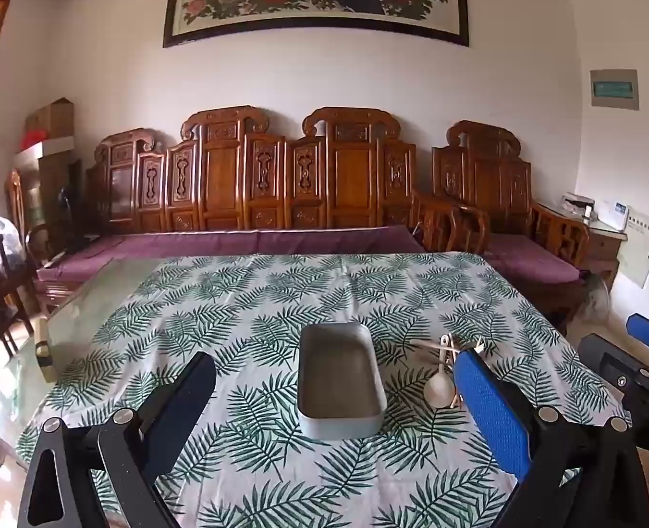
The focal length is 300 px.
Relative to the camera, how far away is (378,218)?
1558 millimetres

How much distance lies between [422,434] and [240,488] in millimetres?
263

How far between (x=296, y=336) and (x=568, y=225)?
59.70 inches

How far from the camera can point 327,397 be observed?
0.435 metres

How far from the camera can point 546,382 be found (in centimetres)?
41.2

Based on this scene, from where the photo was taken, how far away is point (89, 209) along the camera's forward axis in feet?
4.938

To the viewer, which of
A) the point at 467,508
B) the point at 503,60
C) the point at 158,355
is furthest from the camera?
the point at 503,60

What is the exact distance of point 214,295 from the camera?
71.6 centimetres

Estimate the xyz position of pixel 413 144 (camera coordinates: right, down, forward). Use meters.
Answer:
(0.483, -0.662, 1.483)

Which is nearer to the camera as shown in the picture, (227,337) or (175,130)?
(227,337)

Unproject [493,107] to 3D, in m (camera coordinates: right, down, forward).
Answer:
(1.022, -0.963, 1.410)

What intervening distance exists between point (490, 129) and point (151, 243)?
6.629ft

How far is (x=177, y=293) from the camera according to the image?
720mm

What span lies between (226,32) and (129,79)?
2.287ft

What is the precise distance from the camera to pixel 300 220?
1.562m

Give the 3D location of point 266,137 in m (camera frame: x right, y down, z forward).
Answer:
(-0.315, -0.678, 1.465)

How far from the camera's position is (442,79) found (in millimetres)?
1364

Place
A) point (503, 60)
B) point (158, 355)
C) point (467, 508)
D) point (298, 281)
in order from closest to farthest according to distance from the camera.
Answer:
point (467, 508)
point (158, 355)
point (298, 281)
point (503, 60)

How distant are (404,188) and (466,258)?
28.30 inches

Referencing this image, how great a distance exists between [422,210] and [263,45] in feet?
4.149

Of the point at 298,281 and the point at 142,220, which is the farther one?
the point at 142,220

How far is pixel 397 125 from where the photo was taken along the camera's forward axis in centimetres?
144.5

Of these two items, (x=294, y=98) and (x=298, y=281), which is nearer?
(x=298, y=281)
